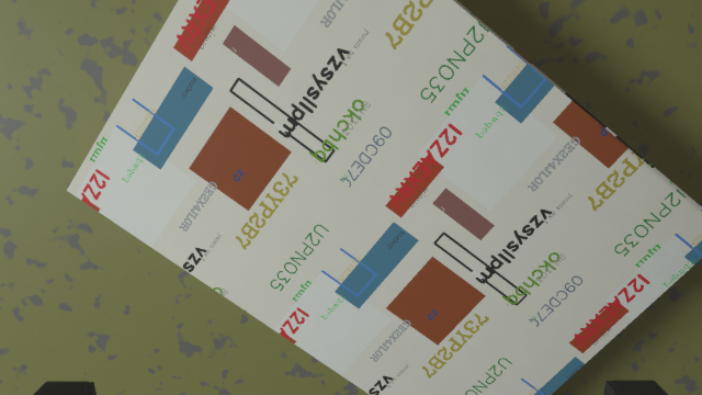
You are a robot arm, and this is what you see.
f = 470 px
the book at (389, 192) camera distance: 202 millimetres
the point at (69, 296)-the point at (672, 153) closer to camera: The point at (672, 153)
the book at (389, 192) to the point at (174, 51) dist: 105 millimetres
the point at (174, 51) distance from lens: 190 millimetres
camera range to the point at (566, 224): 202 millimetres
